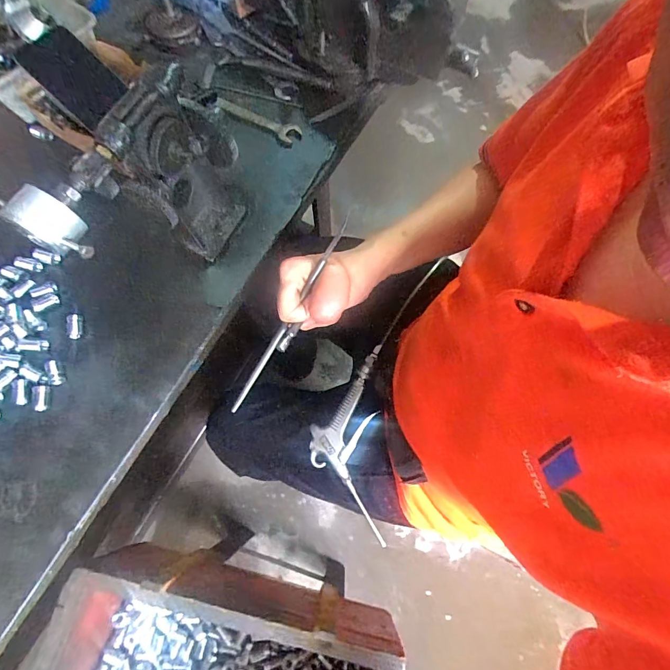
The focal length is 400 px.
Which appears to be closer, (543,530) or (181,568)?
(543,530)

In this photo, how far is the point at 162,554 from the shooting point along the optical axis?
20.60 inches

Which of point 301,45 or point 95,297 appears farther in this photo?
point 301,45

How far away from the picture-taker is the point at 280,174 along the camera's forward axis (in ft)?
1.744

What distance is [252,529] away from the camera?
3.045ft

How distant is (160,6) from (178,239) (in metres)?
0.378

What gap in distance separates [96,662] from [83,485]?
0.239 meters

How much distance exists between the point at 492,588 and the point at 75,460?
88.9cm

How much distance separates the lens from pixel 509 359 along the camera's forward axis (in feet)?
0.804

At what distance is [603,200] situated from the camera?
181 mm

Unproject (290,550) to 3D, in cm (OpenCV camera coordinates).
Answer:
(-10.0, 49.2, 91.4)

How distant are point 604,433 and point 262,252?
412 mm

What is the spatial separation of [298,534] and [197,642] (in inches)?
16.84

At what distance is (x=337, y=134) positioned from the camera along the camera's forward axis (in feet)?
1.881

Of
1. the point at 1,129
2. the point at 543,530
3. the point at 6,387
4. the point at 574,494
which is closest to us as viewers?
the point at 574,494

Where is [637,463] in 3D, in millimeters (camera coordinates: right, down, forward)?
(133, 56, 171)

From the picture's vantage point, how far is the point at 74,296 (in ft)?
1.528

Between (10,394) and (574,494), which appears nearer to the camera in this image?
(574,494)

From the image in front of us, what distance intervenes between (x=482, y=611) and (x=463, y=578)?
0.072 m

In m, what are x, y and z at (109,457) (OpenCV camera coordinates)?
(-0.235, 0.128, 0.421)

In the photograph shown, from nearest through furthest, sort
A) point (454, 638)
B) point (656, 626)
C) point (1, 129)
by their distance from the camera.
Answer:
point (656, 626), point (1, 129), point (454, 638)

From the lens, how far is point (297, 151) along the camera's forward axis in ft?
1.810

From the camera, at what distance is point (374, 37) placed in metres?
0.534
